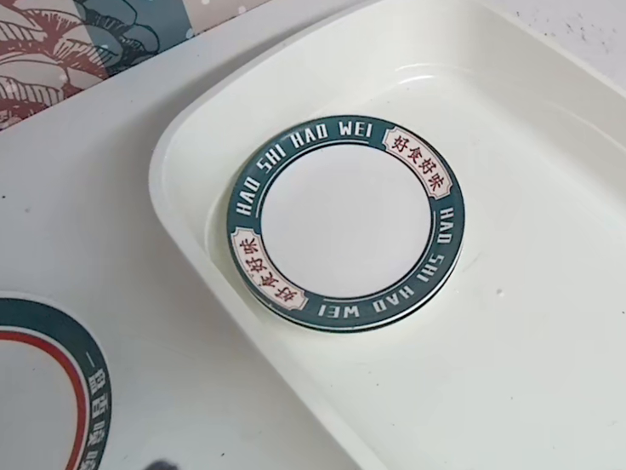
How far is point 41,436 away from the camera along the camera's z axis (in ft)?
1.371

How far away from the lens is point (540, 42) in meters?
0.452

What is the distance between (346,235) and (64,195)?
0.222 metres

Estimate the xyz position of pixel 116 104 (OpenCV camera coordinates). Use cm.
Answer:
(-16.4, -11.1, 55.8)

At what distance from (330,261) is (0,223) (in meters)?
0.245

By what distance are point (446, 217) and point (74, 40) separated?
1.162 ft

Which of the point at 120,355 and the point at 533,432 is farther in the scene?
the point at 120,355

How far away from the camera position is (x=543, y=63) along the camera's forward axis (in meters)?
0.461

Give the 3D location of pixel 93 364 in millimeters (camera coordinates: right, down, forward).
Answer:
(-130, 73, 428)

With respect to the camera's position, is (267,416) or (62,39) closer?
(267,416)

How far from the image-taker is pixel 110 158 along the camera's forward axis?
1.733 ft

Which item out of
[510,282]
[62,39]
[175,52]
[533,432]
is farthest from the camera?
[175,52]

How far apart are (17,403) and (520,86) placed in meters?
0.429

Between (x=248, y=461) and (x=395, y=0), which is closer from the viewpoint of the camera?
(x=248, y=461)

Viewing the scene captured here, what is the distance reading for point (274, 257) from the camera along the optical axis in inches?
17.72

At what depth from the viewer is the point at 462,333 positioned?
42.4 cm

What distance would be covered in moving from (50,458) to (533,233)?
0.354 m

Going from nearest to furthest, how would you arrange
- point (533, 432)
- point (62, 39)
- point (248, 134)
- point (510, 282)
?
1. point (533, 432)
2. point (510, 282)
3. point (248, 134)
4. point (62, 39)

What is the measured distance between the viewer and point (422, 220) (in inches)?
17.99

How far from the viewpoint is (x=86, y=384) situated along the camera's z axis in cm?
42.5

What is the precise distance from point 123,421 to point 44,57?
29.9 cm

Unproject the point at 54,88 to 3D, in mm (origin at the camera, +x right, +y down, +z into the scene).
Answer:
(-217, -125, 571)

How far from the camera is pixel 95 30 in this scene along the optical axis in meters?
0.558
